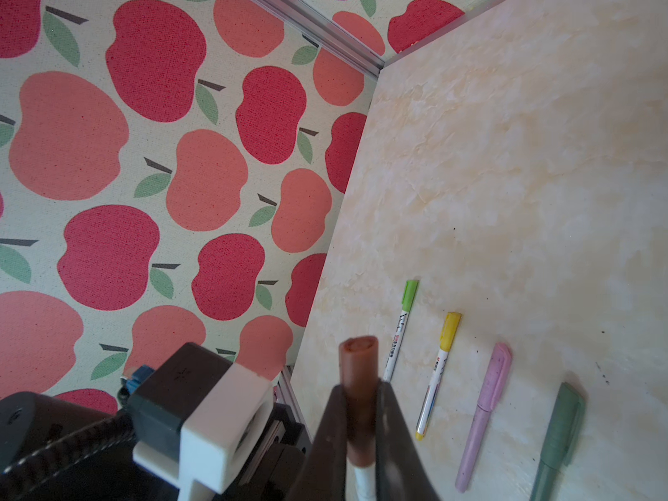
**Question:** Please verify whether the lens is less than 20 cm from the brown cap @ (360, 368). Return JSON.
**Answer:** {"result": true}

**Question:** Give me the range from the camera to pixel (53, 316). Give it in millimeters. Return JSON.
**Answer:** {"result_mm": 539}

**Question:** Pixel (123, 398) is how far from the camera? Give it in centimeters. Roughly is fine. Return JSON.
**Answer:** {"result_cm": 14}

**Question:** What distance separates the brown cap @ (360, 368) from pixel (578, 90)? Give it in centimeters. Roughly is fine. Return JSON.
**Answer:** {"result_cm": 32}

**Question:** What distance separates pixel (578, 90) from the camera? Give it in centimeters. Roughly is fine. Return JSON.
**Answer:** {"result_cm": 23}

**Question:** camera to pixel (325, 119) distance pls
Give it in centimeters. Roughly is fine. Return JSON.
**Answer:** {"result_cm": 65}

